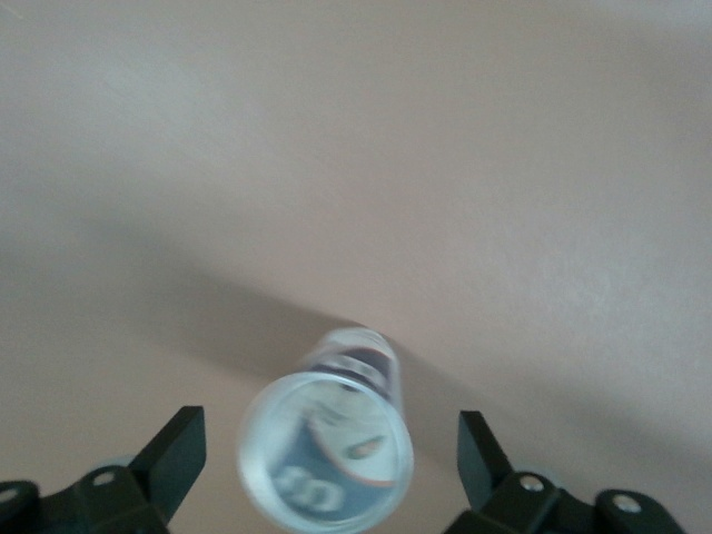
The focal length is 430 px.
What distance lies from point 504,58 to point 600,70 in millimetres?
87

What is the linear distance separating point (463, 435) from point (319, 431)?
0.091 m

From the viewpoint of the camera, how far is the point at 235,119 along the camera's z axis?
0.399 m

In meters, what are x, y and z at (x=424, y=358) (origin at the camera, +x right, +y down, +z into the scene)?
(0.061, 0.082, 0.407)

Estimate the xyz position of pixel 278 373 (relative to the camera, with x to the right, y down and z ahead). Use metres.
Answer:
(-0.077, 0.097, 0.412)

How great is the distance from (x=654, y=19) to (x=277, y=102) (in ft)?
1.135

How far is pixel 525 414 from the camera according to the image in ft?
1.334

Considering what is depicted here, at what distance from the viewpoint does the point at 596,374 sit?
403 millimetres

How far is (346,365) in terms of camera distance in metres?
0.222

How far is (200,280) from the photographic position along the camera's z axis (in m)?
0.409

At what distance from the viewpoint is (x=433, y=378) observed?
0.407 metres

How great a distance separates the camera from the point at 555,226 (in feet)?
1.299

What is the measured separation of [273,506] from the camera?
180 mm

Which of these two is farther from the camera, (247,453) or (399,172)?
(399,172)

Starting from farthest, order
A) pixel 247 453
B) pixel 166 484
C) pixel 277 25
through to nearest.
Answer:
pixel 277 25 → pixel 247 453 → pixel 166 484

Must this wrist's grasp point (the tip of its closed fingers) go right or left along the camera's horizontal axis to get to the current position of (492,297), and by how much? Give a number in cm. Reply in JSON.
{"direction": "right", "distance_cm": 13.4}

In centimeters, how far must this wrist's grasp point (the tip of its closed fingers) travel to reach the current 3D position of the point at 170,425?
5.9

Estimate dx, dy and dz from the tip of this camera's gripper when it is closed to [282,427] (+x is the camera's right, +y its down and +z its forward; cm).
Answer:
(-2.5, 0.9, 3.3)

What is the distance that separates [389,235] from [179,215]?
19.9cm

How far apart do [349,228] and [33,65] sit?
13.17 inches

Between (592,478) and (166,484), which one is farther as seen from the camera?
(592,478)

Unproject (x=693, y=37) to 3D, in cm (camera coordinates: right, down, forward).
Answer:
(29.7, -20.8, 38.2)

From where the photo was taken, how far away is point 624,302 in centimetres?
39.8

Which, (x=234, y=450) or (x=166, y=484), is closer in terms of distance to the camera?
(x=166, y=484)

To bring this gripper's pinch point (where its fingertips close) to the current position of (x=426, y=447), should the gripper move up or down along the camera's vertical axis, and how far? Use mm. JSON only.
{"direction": "down", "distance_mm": 106}

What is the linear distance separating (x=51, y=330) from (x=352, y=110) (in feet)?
1.178

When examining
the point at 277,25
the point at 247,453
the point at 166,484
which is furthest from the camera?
the point at 277,25
